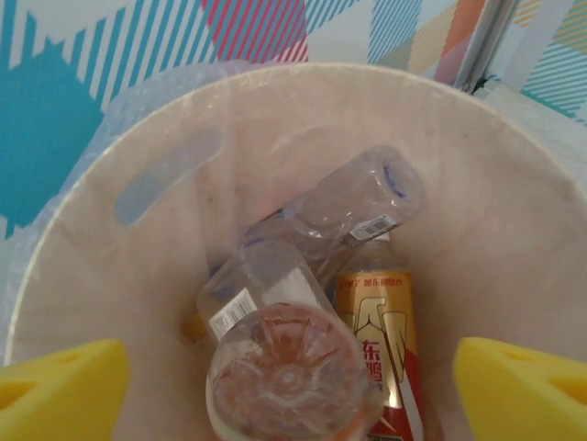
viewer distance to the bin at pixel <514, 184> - 19.1 centimetres
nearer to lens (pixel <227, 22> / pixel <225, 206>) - Pixel <227, 22>
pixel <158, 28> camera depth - 21.2 centimetres
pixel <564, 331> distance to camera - 16.2 centimetres
